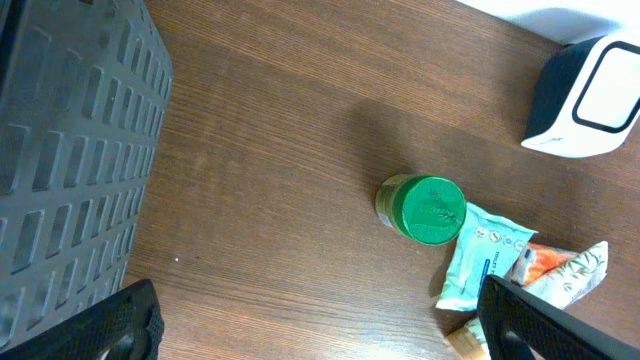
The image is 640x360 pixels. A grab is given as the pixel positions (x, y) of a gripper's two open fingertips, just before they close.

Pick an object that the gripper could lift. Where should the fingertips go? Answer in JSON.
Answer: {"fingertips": [[411, 249], [431, 167]]}

